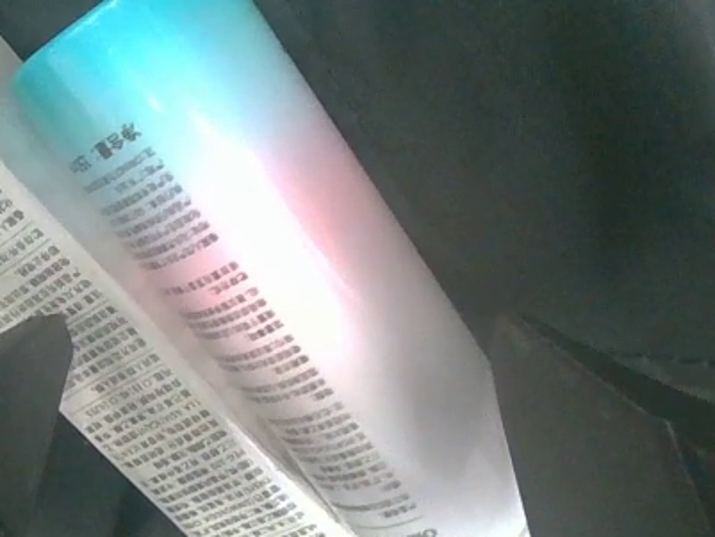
Input: depth from camera for the point at (63, 261)
(Unit: millimeters) A rough figure will do. Write numbers in words.
Output: one hundred thirty-seven millimetres
Input: Okay, the point at (551, 125) versus the point at (414, 198): which one's closer to the camera?
Output: the point at (551, 125)
Input: Depth estimate for the point at (175, 272), please. (Unit: millimeters) A rough figure will do. Write numbers in words.
Output: one hundred thirty-two millimetres
Input: Please compare the point at (591, 475) and the point at (476, 241) and say which is nearer to the camera.
Output: the point at (591, 475)
